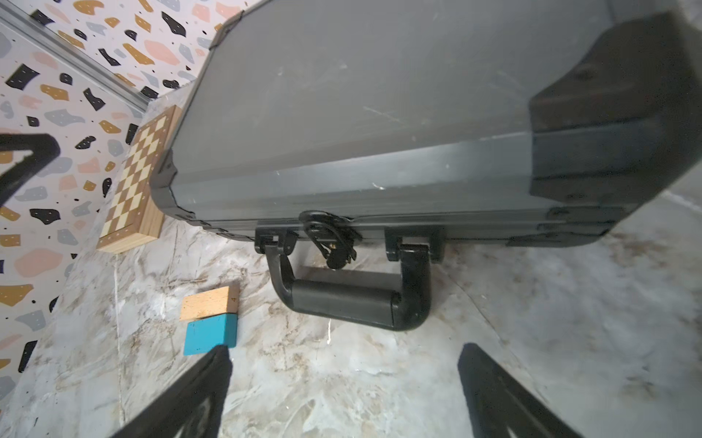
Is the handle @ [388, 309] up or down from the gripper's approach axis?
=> Move the gripper down.
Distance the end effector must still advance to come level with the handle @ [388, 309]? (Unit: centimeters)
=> The handle @ [388, 309]: 6.3 centimeters.
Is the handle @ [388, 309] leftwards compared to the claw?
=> No
